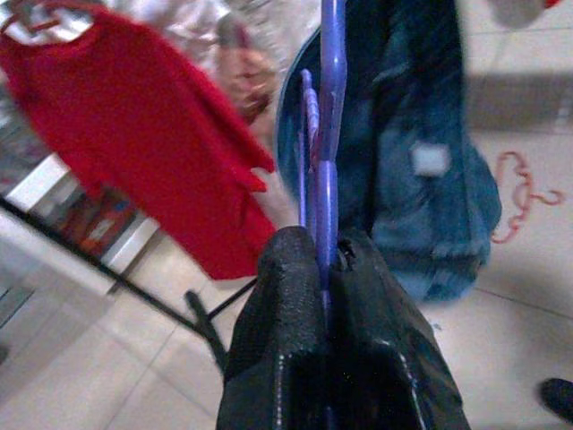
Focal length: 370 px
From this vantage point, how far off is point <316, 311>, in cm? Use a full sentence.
Along the camera's viewing axis, point <316, 311> is 6.3 centimetres out.
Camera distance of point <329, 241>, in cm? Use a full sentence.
The distance from the camera to point <329, 241> comes out to 7.9 centimetres.
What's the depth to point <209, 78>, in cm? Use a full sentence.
Looking through the camera, point <209, 78> is about 45.2 centimetres away.
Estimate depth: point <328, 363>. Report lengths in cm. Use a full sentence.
From where the picture was taken, point <328, 363> is about 6.6 centimetres away.
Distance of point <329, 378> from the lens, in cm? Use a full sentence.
The distance from the camera to point <329, 378> comes out to 6.5 centimetres.
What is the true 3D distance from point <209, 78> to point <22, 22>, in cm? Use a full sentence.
In the real scene, point <209, 78> and point <22, 22> are separated by 25.5 centimetres, point to point.
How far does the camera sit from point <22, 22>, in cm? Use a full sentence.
The camera is separated from point <22, 22> by 46.8 centimetres.
